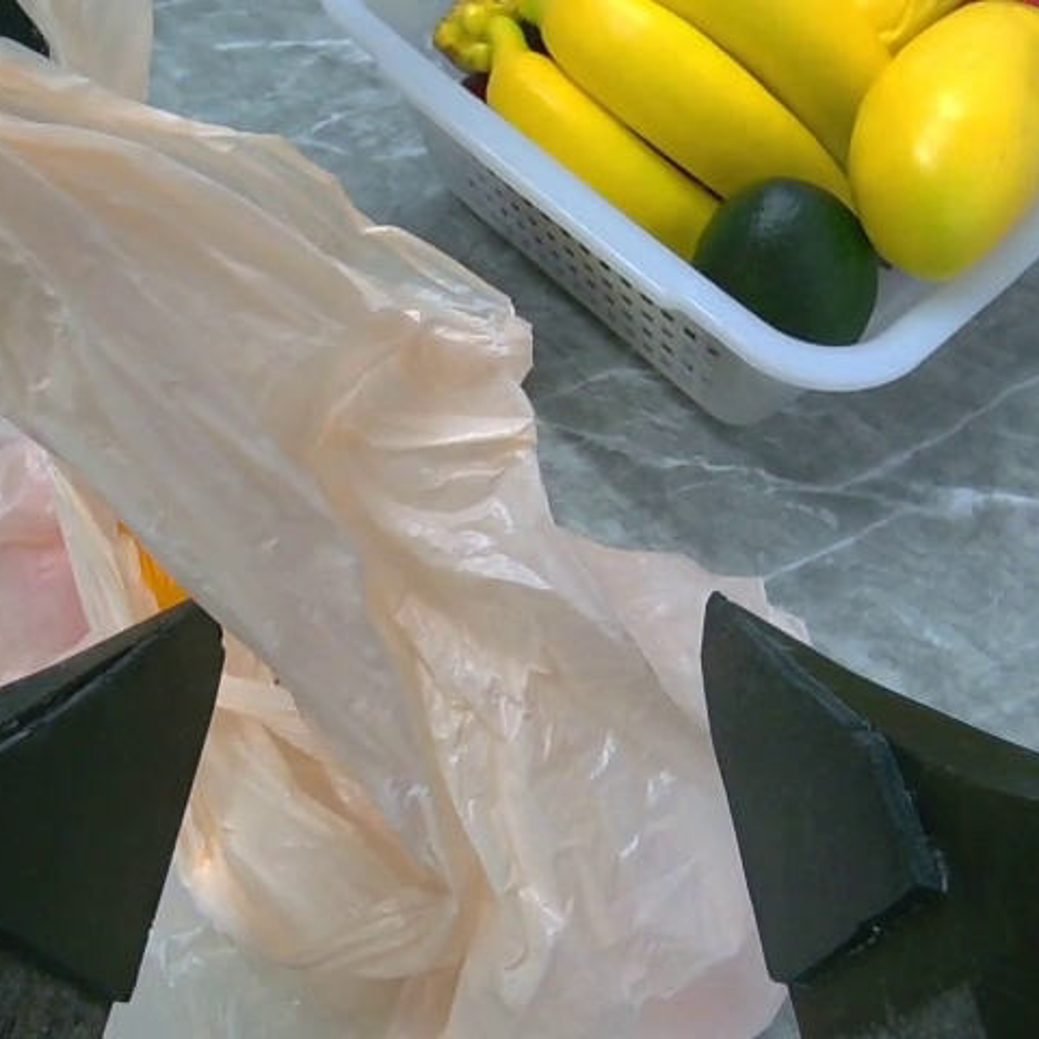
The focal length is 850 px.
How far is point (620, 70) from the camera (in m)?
0.283
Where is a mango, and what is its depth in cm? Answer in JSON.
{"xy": [968, 120], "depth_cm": 23.2}
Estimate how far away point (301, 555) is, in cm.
14.6
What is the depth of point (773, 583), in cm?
32.7
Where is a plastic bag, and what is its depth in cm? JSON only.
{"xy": [466, 812], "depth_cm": 17.0}
